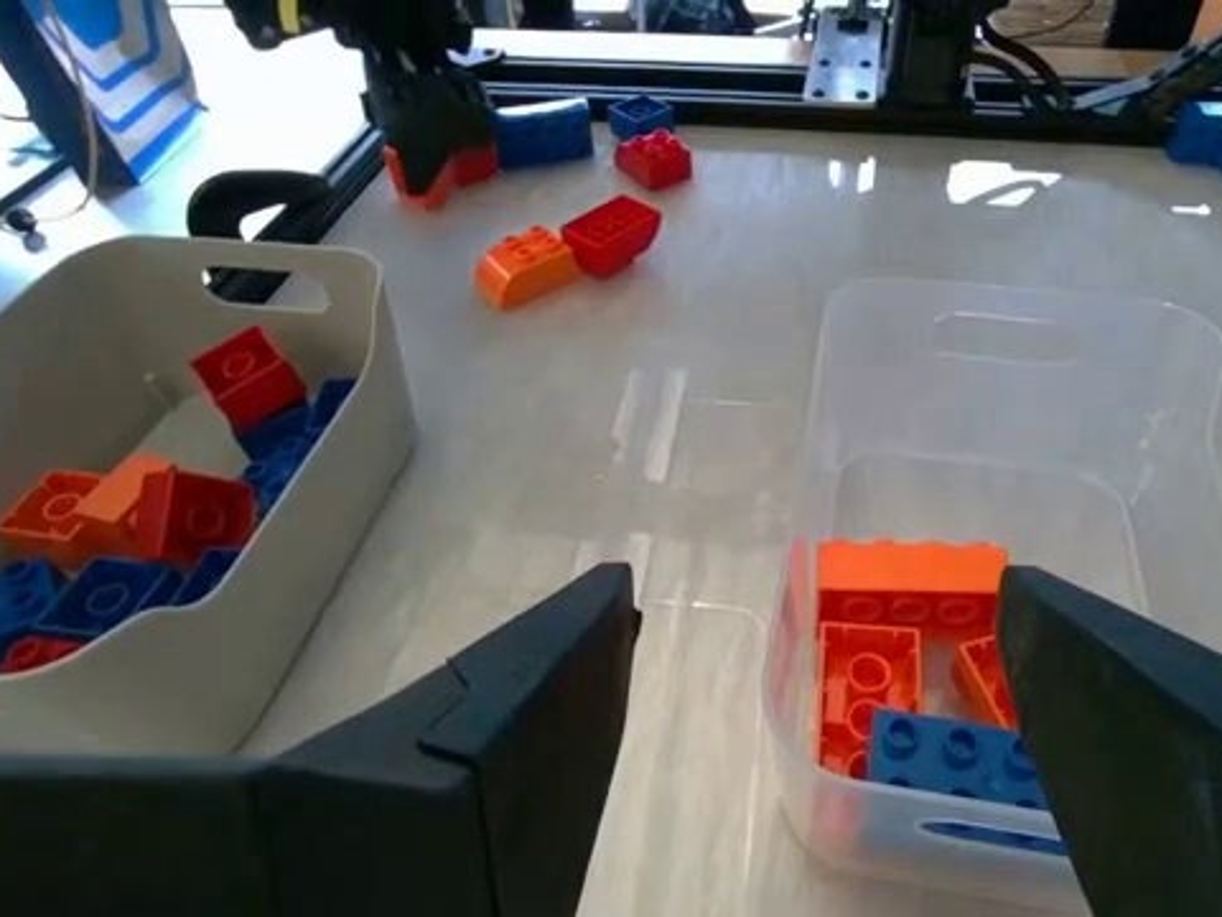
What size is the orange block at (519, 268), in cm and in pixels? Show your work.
Actual span ≈ 5.1 cm
Edges: (480, 286), (568, 247)
Span in pixels = √((568 - 480)² + (286 - 247)²) = 96 px
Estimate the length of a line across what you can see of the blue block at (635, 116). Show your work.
Actual span ≈ 4.2 cm
Edges: (608, 123), (670, 108)
Span in pixels = √((670 - 608)² + (123 - 108)²) = 64 px
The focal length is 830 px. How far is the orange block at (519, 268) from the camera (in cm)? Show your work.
Distance from the camera = focal length × actual span / span in pixels = 830 × 5.1 / 96 = 44.1 cm
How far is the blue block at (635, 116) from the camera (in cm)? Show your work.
Distance from the camera = focal length × actual span / span in pixels = 830 × 4.2 / 64 = 54.5 cm
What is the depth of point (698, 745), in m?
0.272
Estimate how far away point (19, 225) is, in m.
2.158
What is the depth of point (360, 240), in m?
0.490
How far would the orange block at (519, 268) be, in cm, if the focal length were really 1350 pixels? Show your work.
Distance from the camera = focal length × actual span / span in pixels = 1350 × 5.1 / 96 = 71.7 cm
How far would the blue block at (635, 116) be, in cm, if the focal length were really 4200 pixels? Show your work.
Distance from the camera = focal length × actual span / span in pixels = 4200 × 4.2 / 64 = 275.6 cm
